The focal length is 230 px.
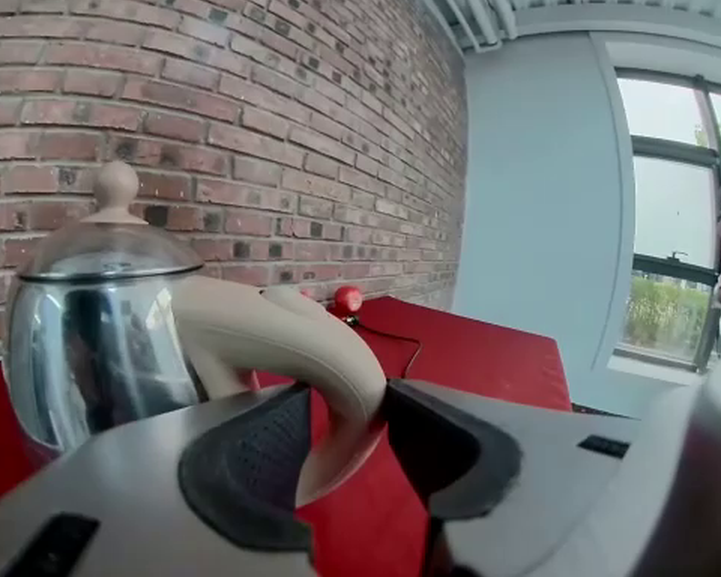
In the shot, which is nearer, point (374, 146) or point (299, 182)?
point (299, 182)

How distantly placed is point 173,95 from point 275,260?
40.6 centimetres

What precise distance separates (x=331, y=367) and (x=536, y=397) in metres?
0.389

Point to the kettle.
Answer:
[93,329]

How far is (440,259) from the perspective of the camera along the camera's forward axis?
50.36 inches

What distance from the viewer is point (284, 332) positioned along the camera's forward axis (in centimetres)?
6.9

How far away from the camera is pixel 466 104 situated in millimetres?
1288

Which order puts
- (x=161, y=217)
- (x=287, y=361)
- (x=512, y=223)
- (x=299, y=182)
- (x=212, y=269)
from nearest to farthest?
1. (x=287, y=361)
2. (x=161, y=217)
3. (x=212, y=269)
4. (x=299, y=182)
5. (x=512, y=223)

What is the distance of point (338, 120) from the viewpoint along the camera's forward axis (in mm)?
541

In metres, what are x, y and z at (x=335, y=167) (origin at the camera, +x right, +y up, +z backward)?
(-0.066, 0.337, -0.575)

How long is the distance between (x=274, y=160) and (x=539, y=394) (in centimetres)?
68.0

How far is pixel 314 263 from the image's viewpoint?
59.6 cm

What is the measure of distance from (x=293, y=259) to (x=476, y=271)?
1361 millimetres

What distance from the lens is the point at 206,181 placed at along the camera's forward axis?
0.346 metres

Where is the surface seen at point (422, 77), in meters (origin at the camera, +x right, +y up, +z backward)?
(0.320, 1.006, -0.816)

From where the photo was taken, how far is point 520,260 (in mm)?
1300

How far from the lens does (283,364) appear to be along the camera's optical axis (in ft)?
0.233

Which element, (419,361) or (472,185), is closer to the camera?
(419,361)
